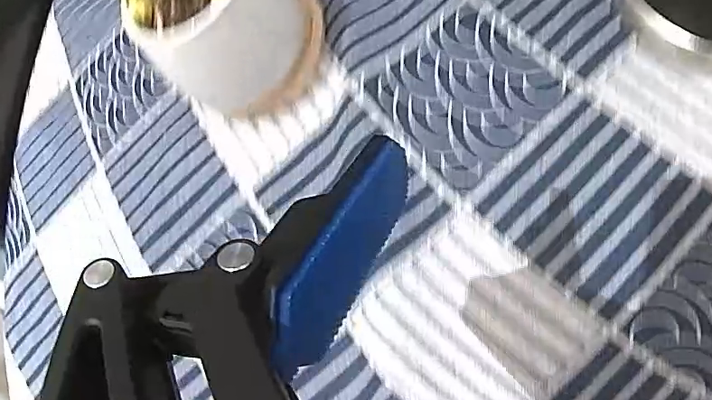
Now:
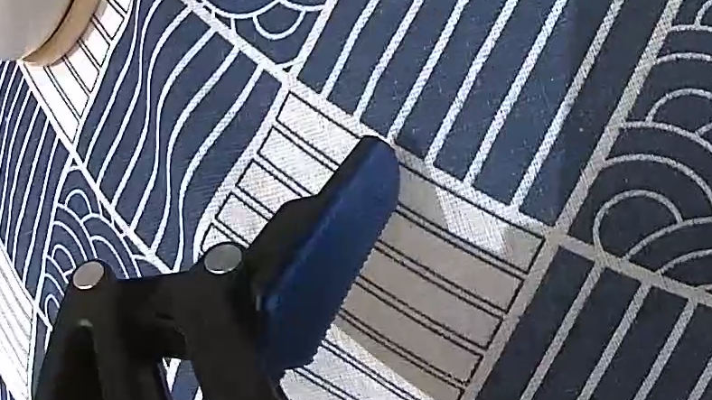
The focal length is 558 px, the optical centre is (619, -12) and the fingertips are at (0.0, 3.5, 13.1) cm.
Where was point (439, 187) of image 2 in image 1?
[550, 290]
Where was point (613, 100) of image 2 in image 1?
[657, 269]
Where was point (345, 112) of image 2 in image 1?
[500, 239]
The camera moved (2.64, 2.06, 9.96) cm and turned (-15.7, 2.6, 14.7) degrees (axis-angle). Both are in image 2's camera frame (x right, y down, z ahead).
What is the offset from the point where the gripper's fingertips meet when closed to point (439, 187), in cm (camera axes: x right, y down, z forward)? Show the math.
In image 1: (550, 290)
Lens distortion: too large to triangulate
Depth by eye ≈ 11.2 cm
Right of the camera ≈ -4.0 cm
Down from the camera ≈ 4.4 cm
From the fingertips = (right, down, depth) − fingertips = (-4.0, 4.4, 11.2) − (0.0, 3.5, 13.1) = (-4.0, 0.9, -1.9) cm
If I closed now, would that point be between the fingertips? maybe
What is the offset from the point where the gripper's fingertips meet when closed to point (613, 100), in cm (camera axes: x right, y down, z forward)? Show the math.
In image 1: (657, 269)
Lens distortion: too large to triangulate
Depth by eye ≈ 11.9 cm
Right of the camera = (x − centre x) × depth ÷ focal length = (613 − 619) × 11.9 ÷ 558 = -0.1 cm
Down from the camera = (y − centre y) × depth ÷ focal length = (100 − (-12)) × 11.9 ÷ 558 = 2.4 cm
From the fingertips = (right, down, depth) − fingertips = (-0.1, 2.4, 11.9) − (0.0, 3.5, 13.1) = (-0.1, -1.1, -1.2) cm
If I closed now, would that point be between the fingertips? maybe
